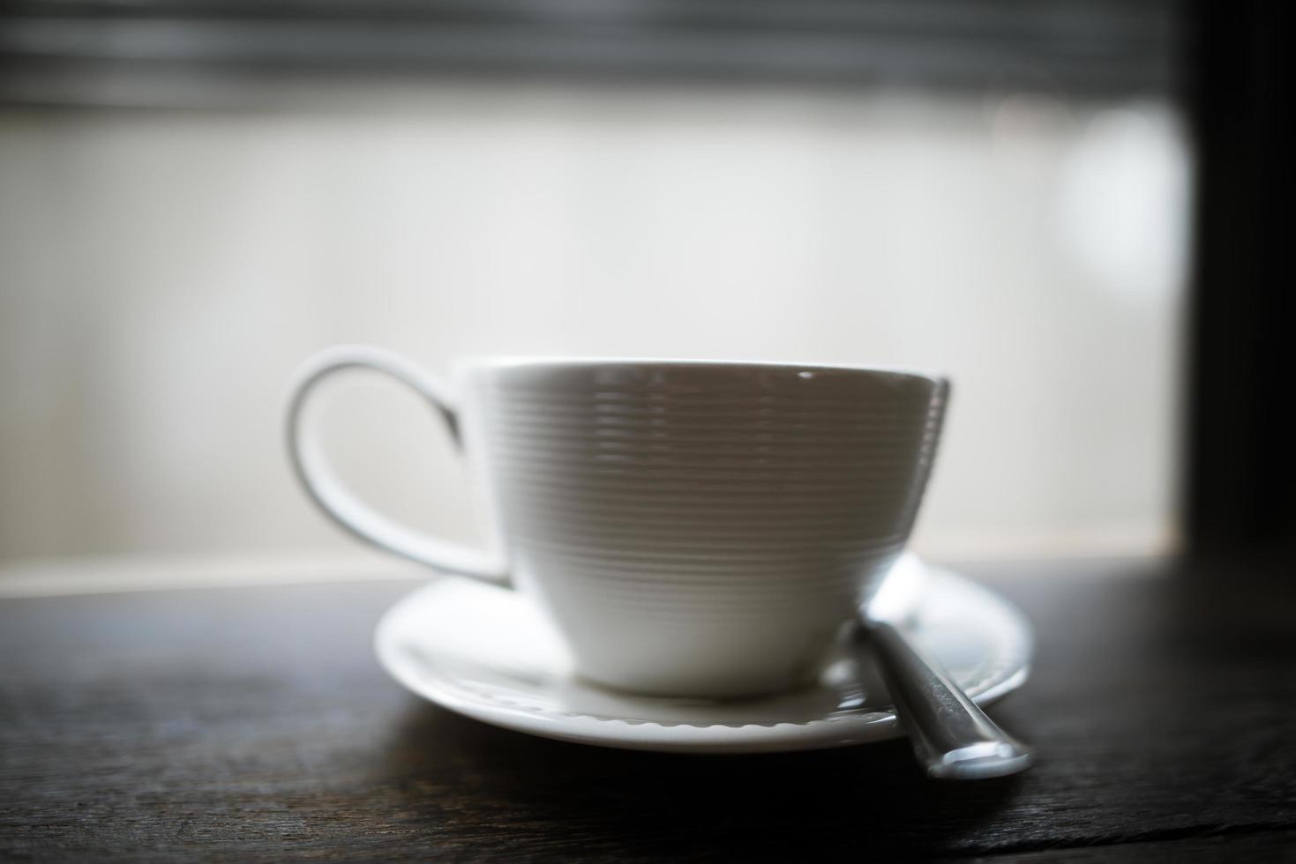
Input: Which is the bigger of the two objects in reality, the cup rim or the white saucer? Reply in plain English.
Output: I'd go with the white saucer.
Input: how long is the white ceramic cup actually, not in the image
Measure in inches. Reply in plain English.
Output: Best guess, 4.7 inches.
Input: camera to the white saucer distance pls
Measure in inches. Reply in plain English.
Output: 8.2 inches.
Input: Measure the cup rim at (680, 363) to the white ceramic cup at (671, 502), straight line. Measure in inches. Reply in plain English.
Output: approx 1.0 inches
